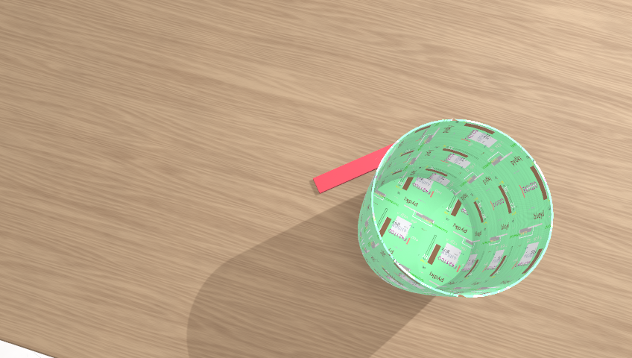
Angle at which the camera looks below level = 75°
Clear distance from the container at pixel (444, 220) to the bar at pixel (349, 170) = 0.02 m
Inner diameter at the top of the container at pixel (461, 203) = 0.13 m
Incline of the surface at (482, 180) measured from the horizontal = 88°
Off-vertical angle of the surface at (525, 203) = 0°
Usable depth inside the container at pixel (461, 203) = 0.15 m
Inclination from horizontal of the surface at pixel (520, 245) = 89°
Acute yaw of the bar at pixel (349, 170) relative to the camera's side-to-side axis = 24°
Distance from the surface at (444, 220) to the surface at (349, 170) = 0.11 m
